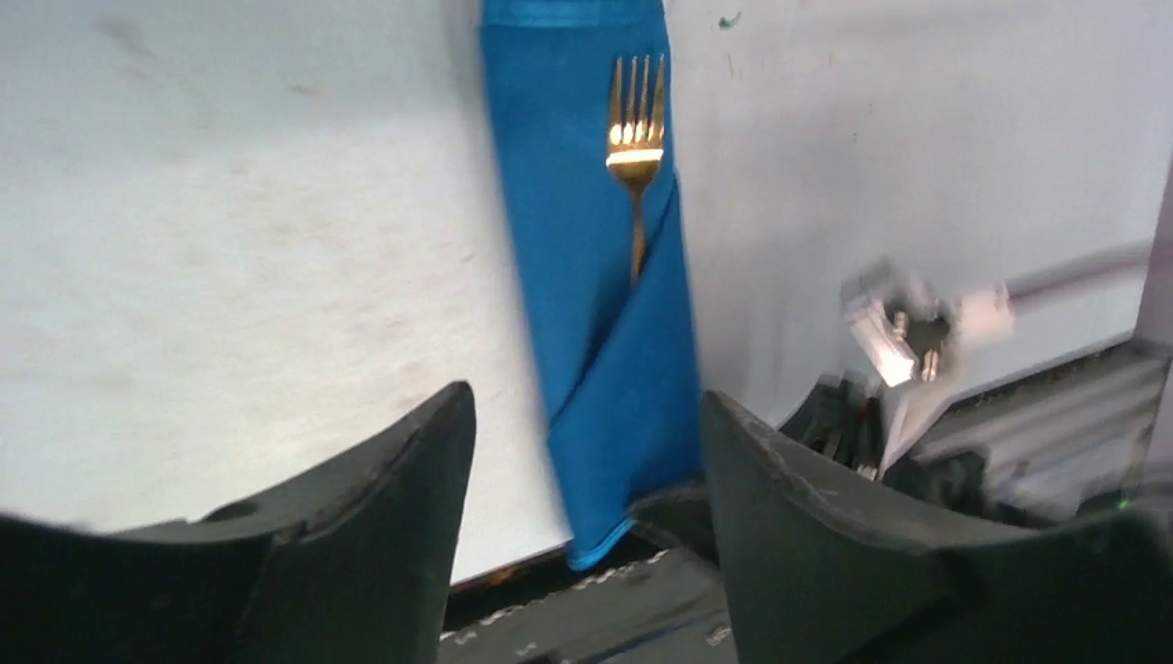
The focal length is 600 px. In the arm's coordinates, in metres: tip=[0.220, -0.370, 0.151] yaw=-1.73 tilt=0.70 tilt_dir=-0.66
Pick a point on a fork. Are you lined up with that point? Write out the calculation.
Fork: pixel (632, 127)
Spot straight below the gripper: (475, 298)
Offset right in the image ≈ 0.067 m
Offset up in the image ≈ 0.074 m
Image right, in the arm's axes = (cos(yaw), sin(yaw)) = (cos(-1.73), sin(-1.73)) = (-0.159, -0.987)
Image up, in the arm's axes = (-sin(yaw), cos(yaw)) = (0.987, -0.159)
Move = offset right × image right + offset up × image up = 0.067 × (-0.159, -0.987) + 0.074 × (0.987, -0.159) = (0.062, -0.078) m
Goal = tip + move = (0.220, -0.370) + (0.062, -0.078) = (0.282, -0.448) m
Distance to move = √(0.062² + (-0.078)²) = 0.100 m
Lined up (within 0.02 m)? 0.100 ≥ 0.02, so no
